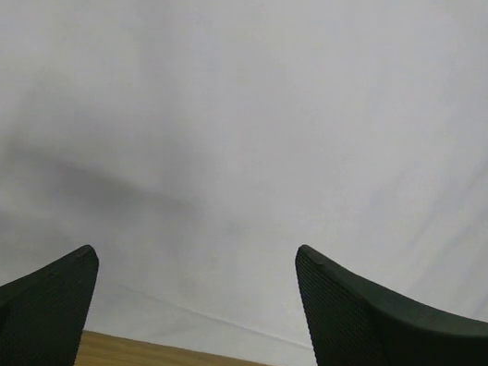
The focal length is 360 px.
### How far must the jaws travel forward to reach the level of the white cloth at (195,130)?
~0.078 metres.

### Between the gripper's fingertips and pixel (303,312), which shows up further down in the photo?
Pixel (303,312).

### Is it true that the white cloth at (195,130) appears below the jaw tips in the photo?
No.

